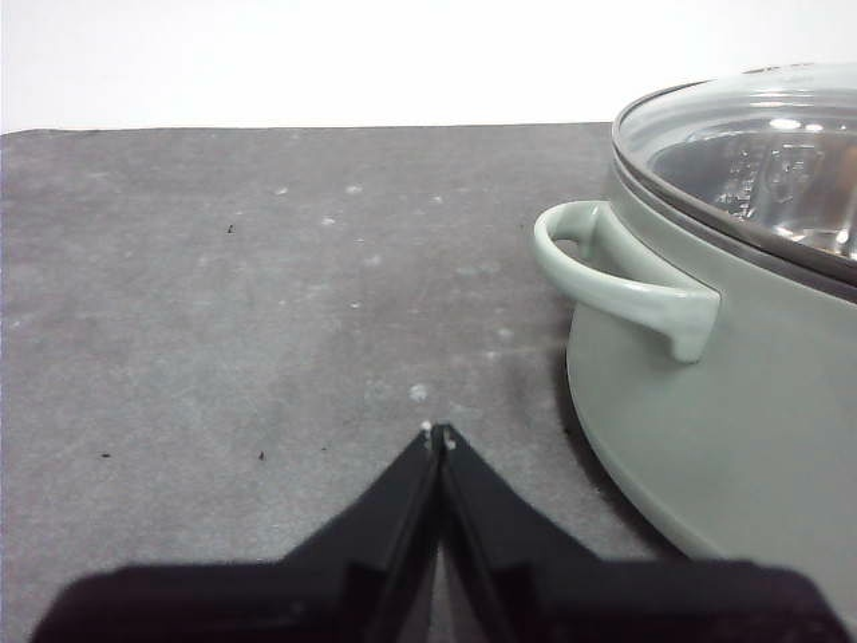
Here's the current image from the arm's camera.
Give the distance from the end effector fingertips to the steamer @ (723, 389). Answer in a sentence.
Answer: The gap between the jaw tips and the steamer @ (723, 389) is about 0.100 m.
